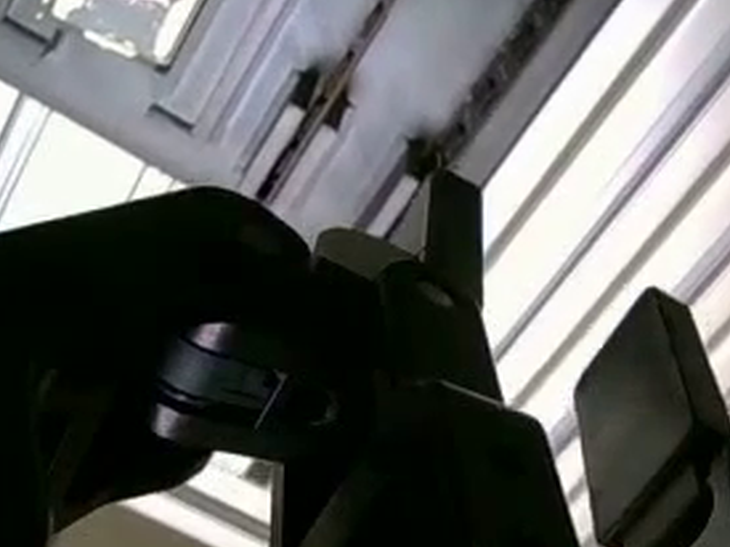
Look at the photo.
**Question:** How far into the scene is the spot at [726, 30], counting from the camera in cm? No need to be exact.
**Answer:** The z-distance from the camera to the spot at [726, 30] is 29 cm.

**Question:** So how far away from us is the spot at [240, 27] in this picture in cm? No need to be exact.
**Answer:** The depth of the spot at [240, 27] is 29 cm.

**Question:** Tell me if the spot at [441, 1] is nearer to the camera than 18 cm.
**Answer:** no

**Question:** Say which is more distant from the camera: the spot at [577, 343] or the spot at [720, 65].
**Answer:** Checking the spot at [577, 343] against the spot at [720, 65], the farther from the camera turns out to be the spot at [577, 343].

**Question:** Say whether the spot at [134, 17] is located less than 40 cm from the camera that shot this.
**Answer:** yes

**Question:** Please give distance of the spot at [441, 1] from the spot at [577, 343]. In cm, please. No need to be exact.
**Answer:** The spot at [441, 1] and the spot at [577, 343] are 12 cm apart.

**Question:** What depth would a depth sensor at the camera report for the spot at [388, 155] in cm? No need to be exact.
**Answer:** Along the camera's viewing axis, the spot at [388, 155] is 31 cm out.

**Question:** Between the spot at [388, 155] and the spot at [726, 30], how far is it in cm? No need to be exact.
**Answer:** Measured point to point, the spot at [726, 30] and the spot at [388, 155] are 10 cm apart.

